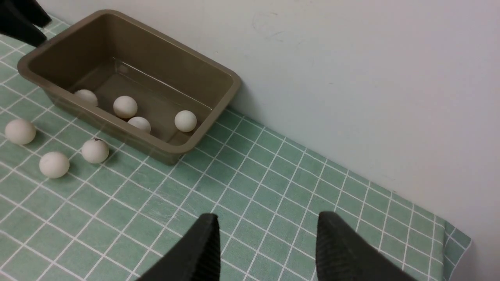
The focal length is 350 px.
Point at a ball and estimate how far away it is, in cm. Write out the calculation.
Pixel: (20, 128)
Endpoints: (14, 143), (25, 120)
Size in pixels = sqrt((25 - 14)^2 + (143 - 120)^2) = 25 px
True size: about 3.8 cm
Distance = focal length * true size / size in pixels = 350 * 3.8 / 25 = 53.2 cm
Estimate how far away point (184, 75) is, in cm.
69.1
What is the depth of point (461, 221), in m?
0.703
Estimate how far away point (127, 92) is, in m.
0.682
